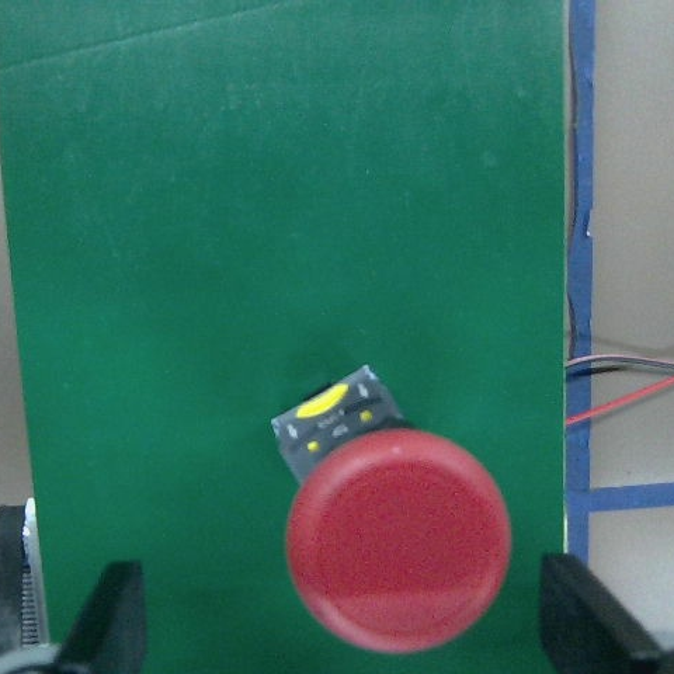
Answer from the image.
Q1. Find the gripper displacement, left-right and up-down in the camera view, that aligns it with the red button at 400,530. I need it in inches.
A1. 0.5 in right, then 0.6 in up

